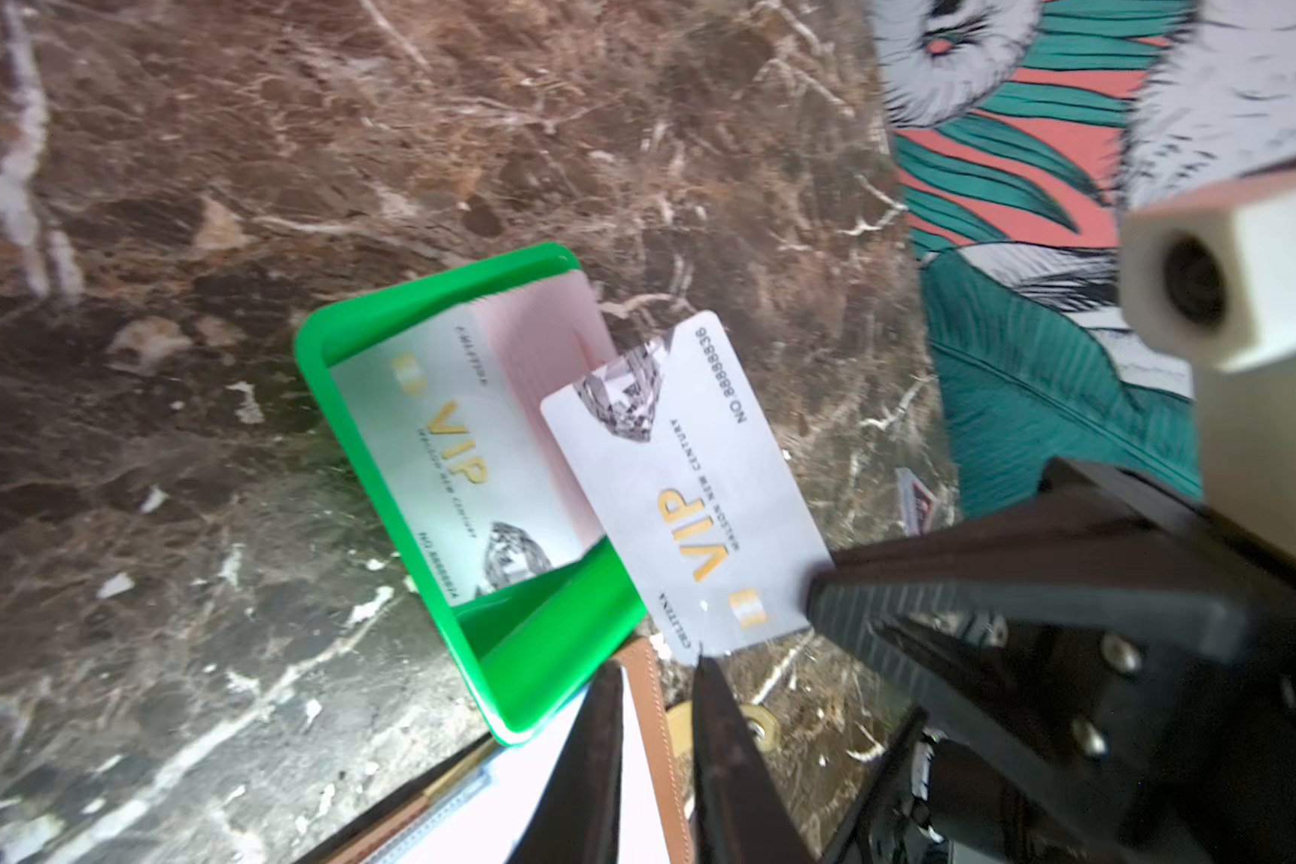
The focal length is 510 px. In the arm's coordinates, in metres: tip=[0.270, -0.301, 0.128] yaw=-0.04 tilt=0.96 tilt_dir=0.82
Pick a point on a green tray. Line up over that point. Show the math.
Green tray: pixel (530, 640)
Going straight down, the gripper lands at: (420, 607)
Offset right in the picture ≈ 0.037 m
Offset up in the picture ≈ -0.014 m
Picture right, in the arm's axes = (cos(yaw), sin(yaw)) = (cos(-0.04), sin(-0.04)) = (0.999, -0.040)
Picture up, in the arm's axes = (-sin(yaw), cos(yaw)) = (0.040, 0.999)
Move = offset right * picture right + offset up * picture up = 0.037 * (0.999, -0.040) + (-0.014) * (0.040, 0.999) = (0.036, -0.015) m
Goal = tip + move = (0.270, -0.301) + (0.036, -0.015) = (0.306, -0.316) m
Distance to move = sqrt(0.036^2 + (-0.015)^2) = 0.039 m
Lined up before moving (within 0.02 m)? 0.039 >= 0.02, so no
